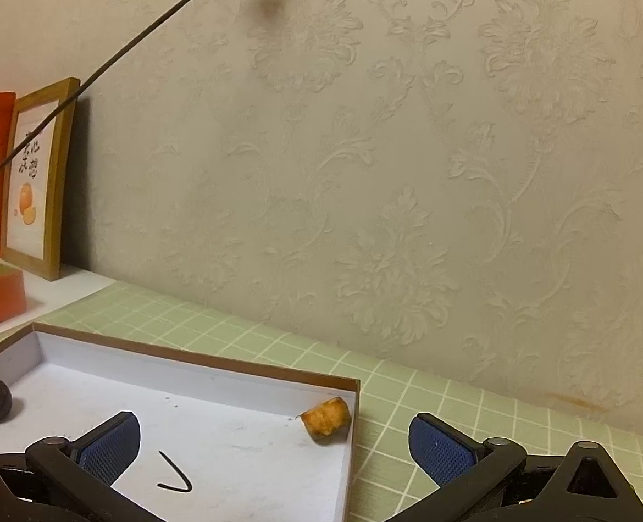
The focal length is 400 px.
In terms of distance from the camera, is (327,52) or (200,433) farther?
(327,52)

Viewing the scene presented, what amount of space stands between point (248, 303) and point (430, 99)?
336 mm

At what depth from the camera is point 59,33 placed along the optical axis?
59.6 cm

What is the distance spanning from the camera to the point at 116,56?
0.362 m

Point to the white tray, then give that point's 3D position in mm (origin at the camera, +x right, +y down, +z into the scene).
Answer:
(221,372), at (-82, 92, 324)

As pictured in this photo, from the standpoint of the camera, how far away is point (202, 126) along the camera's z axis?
50.5cm

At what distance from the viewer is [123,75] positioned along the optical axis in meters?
0.545

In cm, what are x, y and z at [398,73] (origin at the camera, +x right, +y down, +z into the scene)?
(8.3, -19.7, 39.4)

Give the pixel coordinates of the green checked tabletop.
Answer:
(441, 405)

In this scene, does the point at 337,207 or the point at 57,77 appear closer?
the point at 337,207

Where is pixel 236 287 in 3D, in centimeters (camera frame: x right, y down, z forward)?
(-11.2, 3.4, 53.4)

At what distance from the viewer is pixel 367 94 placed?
1.351 ft

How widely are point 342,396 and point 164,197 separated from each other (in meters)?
0.396

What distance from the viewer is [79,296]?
1.734ft

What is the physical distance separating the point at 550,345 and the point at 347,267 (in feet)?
0.795

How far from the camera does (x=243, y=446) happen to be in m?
0.284

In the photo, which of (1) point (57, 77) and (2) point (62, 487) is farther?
(1) point (57, 77)

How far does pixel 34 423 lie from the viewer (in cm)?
26.1

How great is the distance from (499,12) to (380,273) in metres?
0.317
